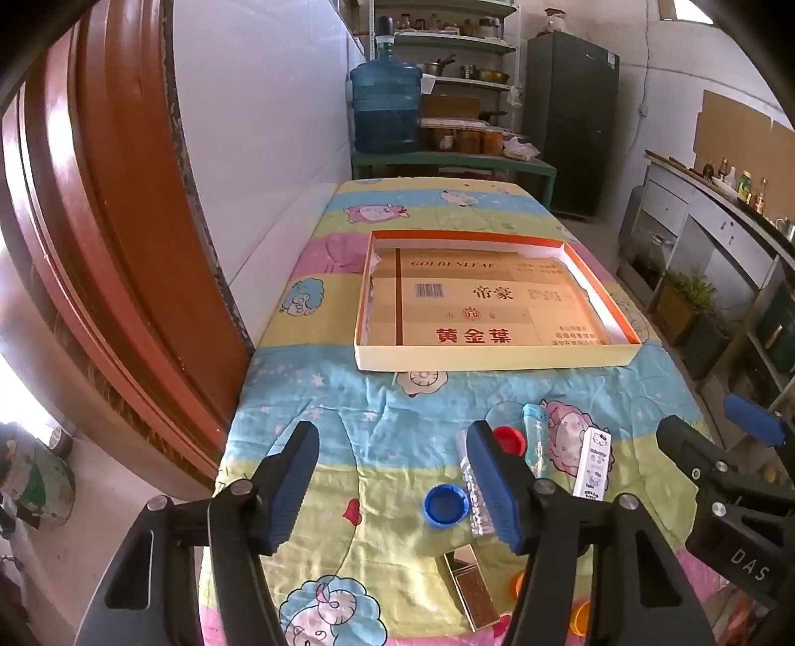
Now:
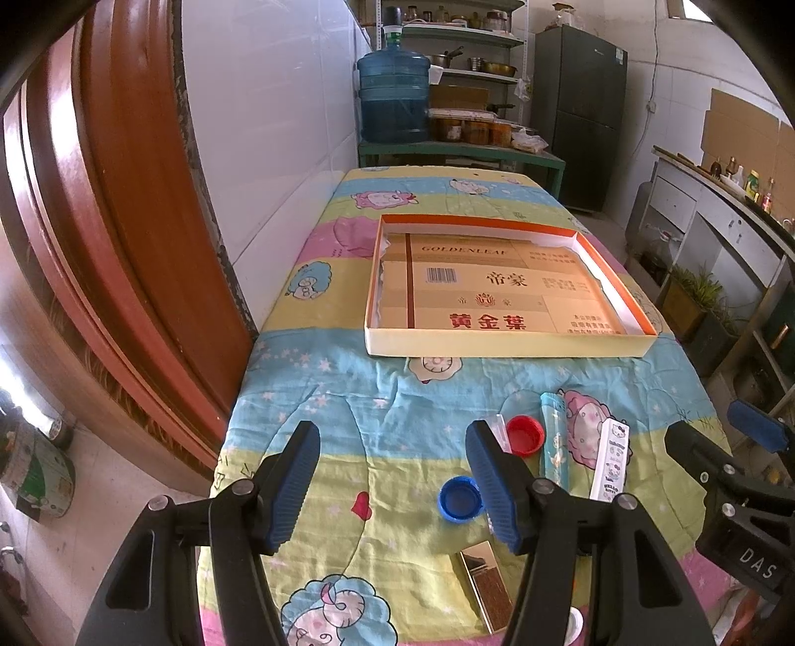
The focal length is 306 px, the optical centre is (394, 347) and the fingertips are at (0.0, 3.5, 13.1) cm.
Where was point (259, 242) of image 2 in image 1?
[255, 259]
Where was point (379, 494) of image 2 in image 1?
[368, 500]
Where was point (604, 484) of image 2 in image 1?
[585, 490]
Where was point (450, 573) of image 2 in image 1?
[435, 574]
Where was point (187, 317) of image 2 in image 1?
[187, 336]
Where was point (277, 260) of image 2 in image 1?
[272, 277]
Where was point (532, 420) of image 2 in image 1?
[514, 430]
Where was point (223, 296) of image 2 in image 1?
[221, 315]
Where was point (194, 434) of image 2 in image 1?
[194, 445]
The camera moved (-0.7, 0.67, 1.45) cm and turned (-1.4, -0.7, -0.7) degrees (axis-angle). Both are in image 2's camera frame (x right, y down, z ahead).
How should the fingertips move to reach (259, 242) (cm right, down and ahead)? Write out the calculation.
Same point in image 1: (255, 259)
Lens distortion: too large to triangulate
Depth by eye: about 27.6 cm
Right of the camera: about -13.8 cm
Down from the camera: about -10.7 cm
Offset = (right, down, depth) - fingertips = (-13.8, -10.7, 27.6) - (0.0, 3.5, 13.1) = (-13.8, -14.2, 14.5) cm
If I closed now, would that point be between the fingertips? no
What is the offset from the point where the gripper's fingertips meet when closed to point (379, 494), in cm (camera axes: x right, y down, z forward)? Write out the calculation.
Same point in image 1: (368, 500)
Lens distortion: small
Corrected for the turn = (368, 500) rotated by (1.4, 0.7, 0.7) degrees = (370, 490)
Parallax in x = 370 - 379 = -9 px, too small to triangulate
Depth by eye: about 18.2 cm
Right of the camera: about -1.0 cm
Down from the camera: about 9.5 cm
Offset = (right, down, depth) - fingertips = (-1.0, 9.5, 18.2) - (0.0, 3.5, 13.1) = (-1.0, 6.0, 5.1) cm
If I closed now, would that point be between the fingertips? no
